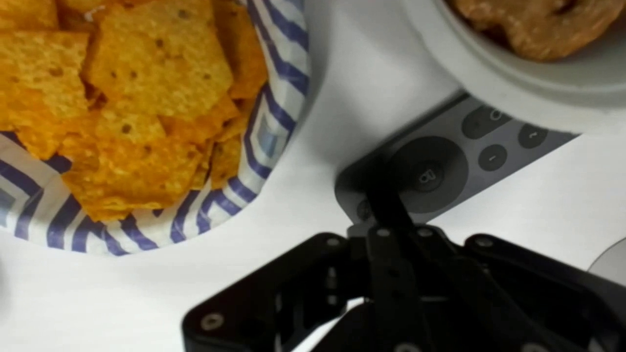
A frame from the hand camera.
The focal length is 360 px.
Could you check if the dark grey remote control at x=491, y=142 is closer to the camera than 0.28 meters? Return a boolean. True
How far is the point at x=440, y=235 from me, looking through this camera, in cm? 12.7 centimeters.
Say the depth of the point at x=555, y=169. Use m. 0.173 meters.
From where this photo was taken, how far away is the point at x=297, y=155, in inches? 6.4 inches.
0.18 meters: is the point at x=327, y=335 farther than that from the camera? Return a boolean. False
